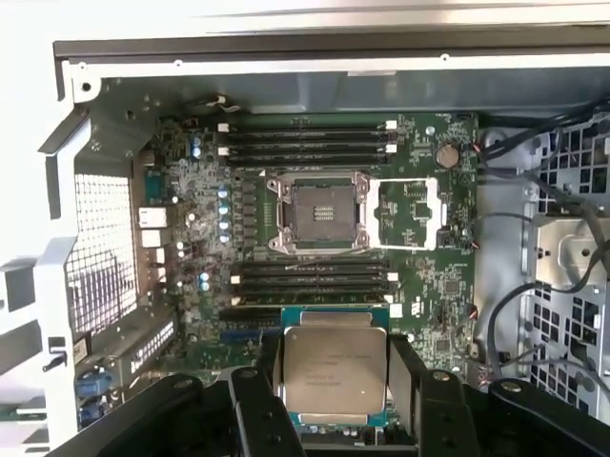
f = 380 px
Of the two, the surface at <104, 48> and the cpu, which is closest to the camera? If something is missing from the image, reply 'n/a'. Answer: Should be the cpu.
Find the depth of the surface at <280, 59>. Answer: Somewhere near 193 millimetres.
